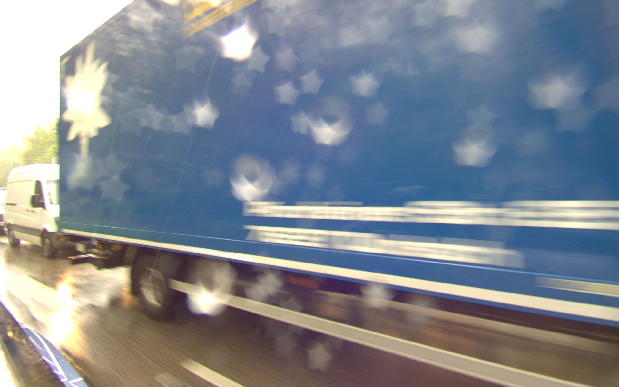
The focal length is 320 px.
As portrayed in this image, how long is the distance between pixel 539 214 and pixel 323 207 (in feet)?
4.11

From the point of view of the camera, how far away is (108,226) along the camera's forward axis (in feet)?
14.1

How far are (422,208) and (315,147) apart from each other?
817mm

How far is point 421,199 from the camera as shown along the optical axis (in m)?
1.90

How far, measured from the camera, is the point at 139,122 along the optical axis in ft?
12.5

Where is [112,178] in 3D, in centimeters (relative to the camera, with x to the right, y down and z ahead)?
(-253, -18, 425)

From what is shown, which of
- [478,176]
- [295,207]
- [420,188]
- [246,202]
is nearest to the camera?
[478,176]

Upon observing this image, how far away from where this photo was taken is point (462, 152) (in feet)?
5.75

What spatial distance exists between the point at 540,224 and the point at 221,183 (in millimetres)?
2384

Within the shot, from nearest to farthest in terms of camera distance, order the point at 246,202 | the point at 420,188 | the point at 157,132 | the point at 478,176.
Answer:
the point at 478,176 < the point at 420,188 < the point at 246,202 < the point at 157,132

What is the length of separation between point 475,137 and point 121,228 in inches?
162

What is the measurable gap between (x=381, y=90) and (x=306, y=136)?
2.17ft

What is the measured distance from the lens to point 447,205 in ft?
5.96

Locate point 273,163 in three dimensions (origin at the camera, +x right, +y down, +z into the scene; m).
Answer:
(-0.25, -0.22, 2.53)

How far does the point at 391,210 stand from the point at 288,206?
0.77 metres

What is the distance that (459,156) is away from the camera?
178 centimetres

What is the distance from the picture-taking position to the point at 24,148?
7083cm

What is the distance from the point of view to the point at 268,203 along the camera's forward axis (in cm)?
259

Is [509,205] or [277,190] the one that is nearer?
[509,205]

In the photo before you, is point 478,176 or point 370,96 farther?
point 370,96

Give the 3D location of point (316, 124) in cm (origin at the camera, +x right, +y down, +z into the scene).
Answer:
(8, -46, 226)

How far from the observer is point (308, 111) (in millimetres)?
2367

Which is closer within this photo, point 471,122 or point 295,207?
point 471,122
